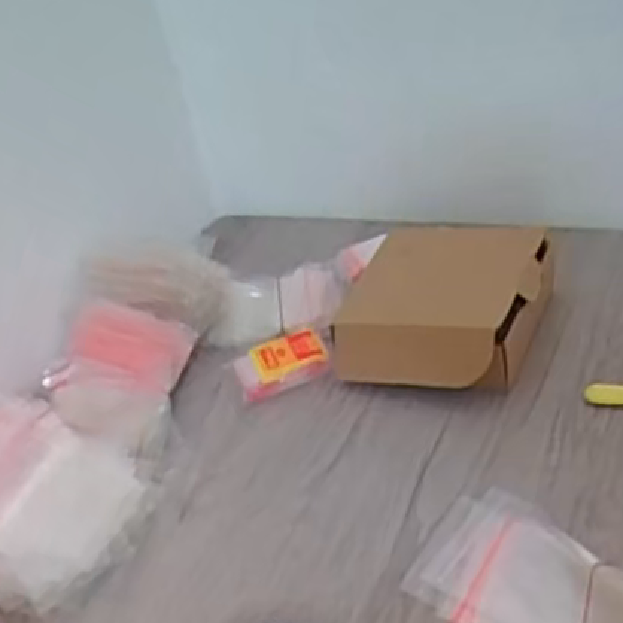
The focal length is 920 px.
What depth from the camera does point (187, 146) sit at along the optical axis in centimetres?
105.0

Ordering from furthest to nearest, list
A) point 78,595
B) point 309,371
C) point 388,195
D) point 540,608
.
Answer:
point 388,195 → point 309,371 → point 78,595 → point 540,608

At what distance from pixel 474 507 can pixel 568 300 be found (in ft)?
0.752

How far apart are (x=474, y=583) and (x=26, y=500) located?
1.116 feet

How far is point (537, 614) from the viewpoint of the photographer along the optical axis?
59.2cm

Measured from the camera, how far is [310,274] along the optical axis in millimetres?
971

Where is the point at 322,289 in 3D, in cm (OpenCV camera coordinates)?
(1.2, -2.3, 98.1)

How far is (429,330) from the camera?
2.580 feet

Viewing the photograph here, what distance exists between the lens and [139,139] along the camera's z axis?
3.493 ft

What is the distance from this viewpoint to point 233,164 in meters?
1.059

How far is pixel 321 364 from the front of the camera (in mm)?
854

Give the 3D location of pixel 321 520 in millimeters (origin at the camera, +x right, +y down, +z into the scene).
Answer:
(8, 161, 703)

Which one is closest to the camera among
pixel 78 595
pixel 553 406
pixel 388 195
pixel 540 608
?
pixel 540 608

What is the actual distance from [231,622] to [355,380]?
0.255m

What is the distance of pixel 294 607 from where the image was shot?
2.131 ft

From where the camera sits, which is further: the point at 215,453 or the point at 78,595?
the point at 215,453

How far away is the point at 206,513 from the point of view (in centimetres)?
73.5

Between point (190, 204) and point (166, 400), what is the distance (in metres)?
0.409

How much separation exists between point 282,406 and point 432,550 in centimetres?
21.6

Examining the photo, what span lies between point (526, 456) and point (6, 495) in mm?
402

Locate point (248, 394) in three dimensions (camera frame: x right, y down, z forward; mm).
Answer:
(-58, 76, 845)

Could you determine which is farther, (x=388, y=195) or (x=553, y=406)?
(x=388, y=195)
